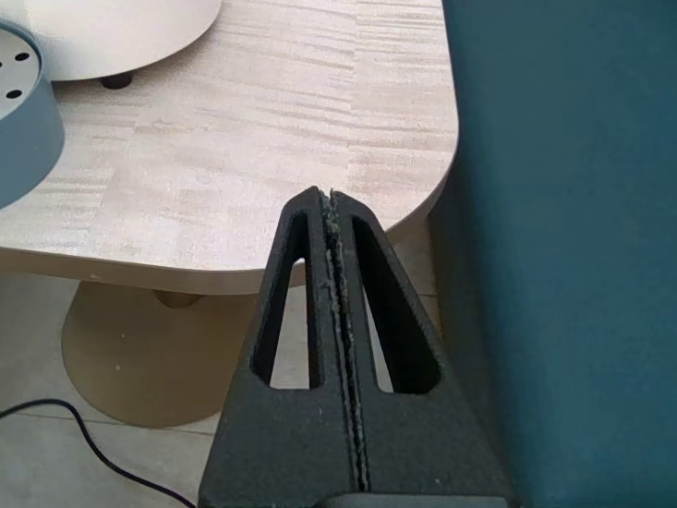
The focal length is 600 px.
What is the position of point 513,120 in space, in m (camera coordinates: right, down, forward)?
(0.253, -0.196, 0.901)

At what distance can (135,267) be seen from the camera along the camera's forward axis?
289 millimetres

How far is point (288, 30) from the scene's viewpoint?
43.8 cm

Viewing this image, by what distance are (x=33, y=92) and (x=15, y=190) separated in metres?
0.053

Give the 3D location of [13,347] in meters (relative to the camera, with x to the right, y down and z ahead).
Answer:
(-0.583, 0.169, 1.015)

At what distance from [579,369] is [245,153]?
18.21 inches

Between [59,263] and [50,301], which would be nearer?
[59,263]

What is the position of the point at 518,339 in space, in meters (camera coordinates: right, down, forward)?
(0.194, 0.093, 0.682)

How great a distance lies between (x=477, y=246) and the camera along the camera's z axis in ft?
2.563

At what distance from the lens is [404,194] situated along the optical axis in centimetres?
34.2

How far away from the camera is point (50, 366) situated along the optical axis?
1004 millimetres

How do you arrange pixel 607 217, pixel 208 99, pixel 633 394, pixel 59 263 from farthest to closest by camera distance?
pixel 607 217 → pixel 633 394 → pixel 208 99 → pixel 59 263

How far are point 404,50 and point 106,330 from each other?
0.819 metres

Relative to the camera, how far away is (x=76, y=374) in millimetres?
989

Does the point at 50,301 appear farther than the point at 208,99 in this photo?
Yes

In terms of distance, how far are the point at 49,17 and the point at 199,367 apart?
0.786 metres

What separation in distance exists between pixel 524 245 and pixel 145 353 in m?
0.657

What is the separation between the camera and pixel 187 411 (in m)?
0.979

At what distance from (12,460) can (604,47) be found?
1.186m

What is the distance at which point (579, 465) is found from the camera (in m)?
0.590

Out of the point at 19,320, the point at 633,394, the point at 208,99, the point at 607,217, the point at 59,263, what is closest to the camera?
the point at 59,263

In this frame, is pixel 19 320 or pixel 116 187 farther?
pixel 19 320

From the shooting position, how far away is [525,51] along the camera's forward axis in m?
1.022
